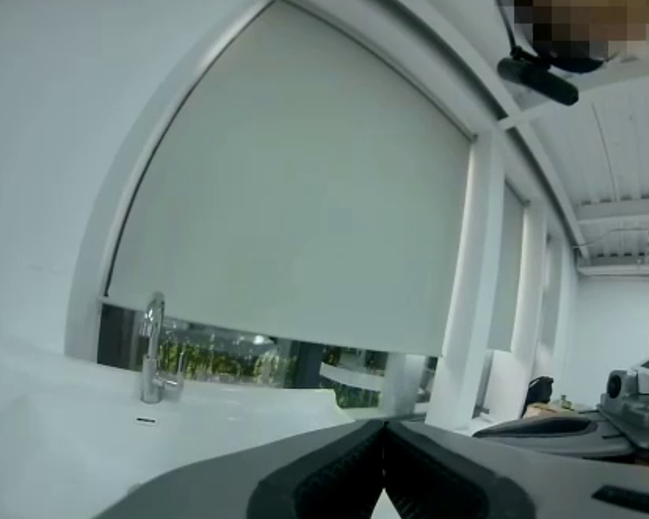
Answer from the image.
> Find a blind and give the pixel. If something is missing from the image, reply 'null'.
(298, 190)
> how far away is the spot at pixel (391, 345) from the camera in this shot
approximately 100.3 centimeters
